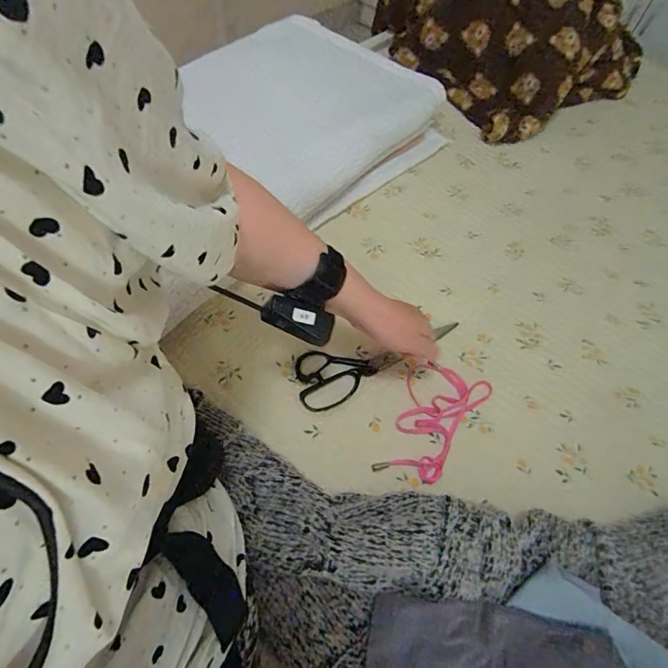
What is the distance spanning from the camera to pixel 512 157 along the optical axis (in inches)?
30.98

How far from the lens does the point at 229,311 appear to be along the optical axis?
1.835 feet

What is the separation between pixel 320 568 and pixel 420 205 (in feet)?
1.844

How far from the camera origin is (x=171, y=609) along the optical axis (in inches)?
10.59

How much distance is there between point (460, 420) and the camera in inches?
20.47

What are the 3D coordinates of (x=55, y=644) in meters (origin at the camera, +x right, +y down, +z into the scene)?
(-0.102, 0.114, 0.156)

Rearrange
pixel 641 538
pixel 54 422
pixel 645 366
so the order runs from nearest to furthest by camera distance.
1. pixel 54 422
2. pixel 641 538
3. pixel 645 366

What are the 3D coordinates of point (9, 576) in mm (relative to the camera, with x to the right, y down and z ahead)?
(-108, 81, 142)

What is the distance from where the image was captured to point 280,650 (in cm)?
38.3

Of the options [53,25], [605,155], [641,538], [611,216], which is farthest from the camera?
[605,155]

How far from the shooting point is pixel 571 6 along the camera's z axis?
77.0 cm

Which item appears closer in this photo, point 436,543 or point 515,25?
point 436,543

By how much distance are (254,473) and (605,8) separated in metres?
1.006

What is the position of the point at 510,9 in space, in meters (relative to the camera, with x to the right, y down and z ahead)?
(0.331, -0.610, 0.799)

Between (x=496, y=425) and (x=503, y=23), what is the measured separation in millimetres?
766

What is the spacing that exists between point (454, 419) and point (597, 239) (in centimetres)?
42.6

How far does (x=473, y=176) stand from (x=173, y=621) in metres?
0.761

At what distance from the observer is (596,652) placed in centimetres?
37.9

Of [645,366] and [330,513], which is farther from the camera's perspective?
[645,366]

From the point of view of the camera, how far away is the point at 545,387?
556 mm

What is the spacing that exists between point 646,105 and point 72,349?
116.8cm

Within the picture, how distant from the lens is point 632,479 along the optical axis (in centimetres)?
50.0

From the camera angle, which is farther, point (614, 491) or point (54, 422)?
point (614, 491)
